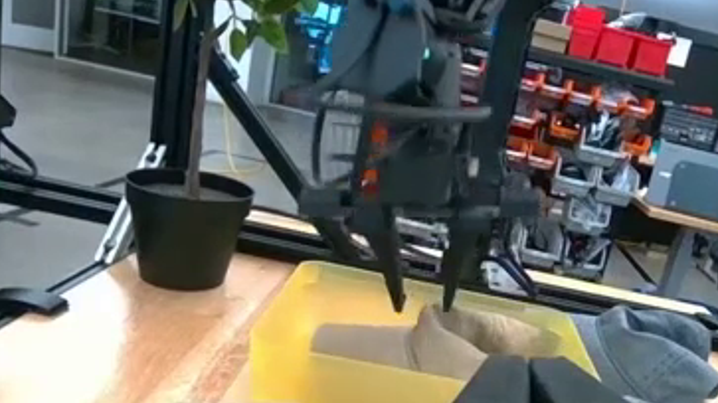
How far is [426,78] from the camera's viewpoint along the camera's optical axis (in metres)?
0.405

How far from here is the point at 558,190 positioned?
2.074m

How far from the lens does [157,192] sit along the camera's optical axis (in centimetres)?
64.7

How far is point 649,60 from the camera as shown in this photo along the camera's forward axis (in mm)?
1938

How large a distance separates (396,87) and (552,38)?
1.772 meters

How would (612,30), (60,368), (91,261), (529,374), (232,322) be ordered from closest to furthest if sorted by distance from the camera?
(529,374) < (60,368) < (232,322) < (91,261) < (612,30)

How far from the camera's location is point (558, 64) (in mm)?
2010

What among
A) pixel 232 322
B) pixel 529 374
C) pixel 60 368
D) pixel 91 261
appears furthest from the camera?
pixel 91 261

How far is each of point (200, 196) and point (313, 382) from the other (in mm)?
308

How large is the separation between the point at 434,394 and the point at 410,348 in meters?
0.062

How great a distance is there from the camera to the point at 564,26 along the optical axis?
1989mm

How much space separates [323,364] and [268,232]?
1.280ft

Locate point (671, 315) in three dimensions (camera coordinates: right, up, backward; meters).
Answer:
(0.322, -0.116, -0.607)

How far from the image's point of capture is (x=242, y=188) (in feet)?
2.229

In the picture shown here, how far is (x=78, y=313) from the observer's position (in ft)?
1.824

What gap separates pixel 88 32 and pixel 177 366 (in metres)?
4.927

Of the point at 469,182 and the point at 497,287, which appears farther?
the point at 497,287

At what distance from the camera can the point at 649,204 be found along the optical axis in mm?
1974

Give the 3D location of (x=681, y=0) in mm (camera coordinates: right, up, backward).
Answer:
(2201, 1382, -4170)

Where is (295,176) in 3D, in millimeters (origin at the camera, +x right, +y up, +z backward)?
(-67, 26, -738)

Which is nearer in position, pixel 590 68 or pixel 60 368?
pixel 60 368

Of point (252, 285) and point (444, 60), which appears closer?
point (444, 60)

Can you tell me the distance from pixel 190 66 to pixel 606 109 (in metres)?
1.669
